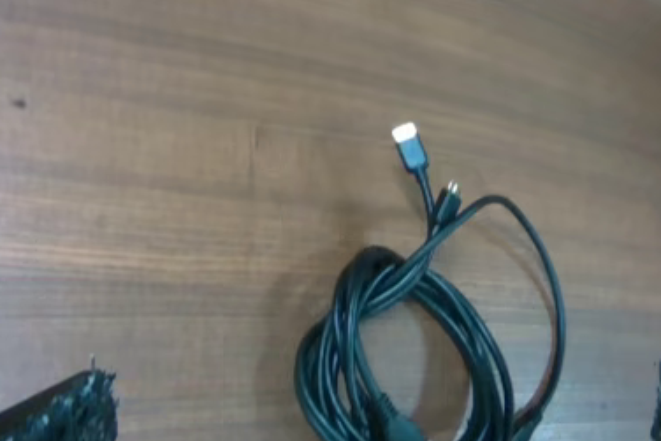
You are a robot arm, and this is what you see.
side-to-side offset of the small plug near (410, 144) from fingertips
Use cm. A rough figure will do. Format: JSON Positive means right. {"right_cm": 1}
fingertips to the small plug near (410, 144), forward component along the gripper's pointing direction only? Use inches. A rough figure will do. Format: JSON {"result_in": 10}
